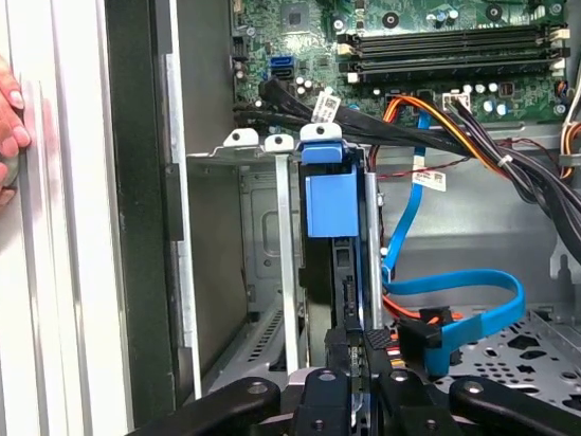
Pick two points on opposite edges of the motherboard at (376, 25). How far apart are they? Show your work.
Physical size ≈ 24.2 cm
Edge pixels: (232, 25), (564, 25)
Size in the image = 564 − 232 = 332 px
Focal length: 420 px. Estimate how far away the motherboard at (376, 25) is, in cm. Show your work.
Depth = focal length × physical size ÷ size in the image = 420 × 24.2 ÷ 332 = 30.6 cm
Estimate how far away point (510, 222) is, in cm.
32.6
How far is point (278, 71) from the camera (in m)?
0.31
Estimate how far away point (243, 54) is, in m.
0.31
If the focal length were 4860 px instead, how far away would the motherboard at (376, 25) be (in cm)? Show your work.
Depth = focal length × physical size ÷ size in the image = 4860 × 24.2 ÷ 332 = 354.3 cm
